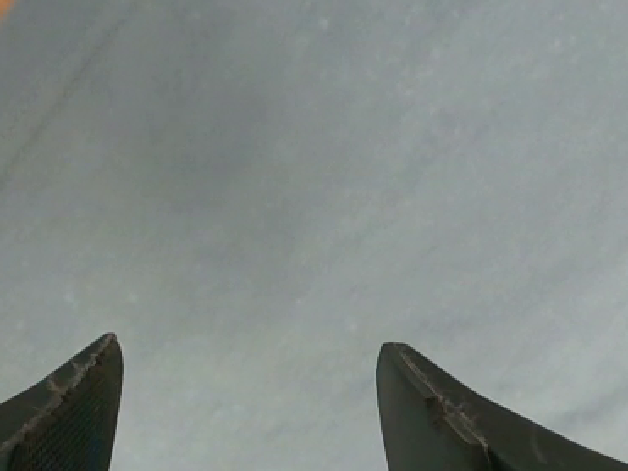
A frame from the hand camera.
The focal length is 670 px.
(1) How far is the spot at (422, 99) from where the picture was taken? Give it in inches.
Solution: Roughly 8in from the viewpoint.
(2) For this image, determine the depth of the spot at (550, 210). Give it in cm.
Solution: That's 24cm.
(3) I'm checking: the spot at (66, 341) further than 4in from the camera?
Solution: yes
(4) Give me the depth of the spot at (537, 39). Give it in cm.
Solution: About 21cm.
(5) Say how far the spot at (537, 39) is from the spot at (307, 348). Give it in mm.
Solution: Roughly 121mm in a straight line.
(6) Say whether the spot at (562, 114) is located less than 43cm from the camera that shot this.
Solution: yes
